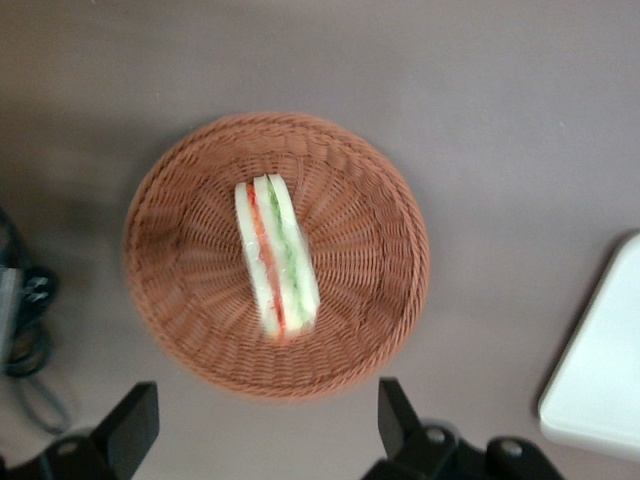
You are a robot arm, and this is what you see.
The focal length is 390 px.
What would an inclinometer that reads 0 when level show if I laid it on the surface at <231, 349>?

54 deg

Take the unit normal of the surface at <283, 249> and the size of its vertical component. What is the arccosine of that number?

44 deg

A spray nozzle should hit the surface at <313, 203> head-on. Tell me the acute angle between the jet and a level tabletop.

81 deg

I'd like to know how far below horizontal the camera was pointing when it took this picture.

74 deg

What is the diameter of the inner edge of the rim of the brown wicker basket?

10.7 in

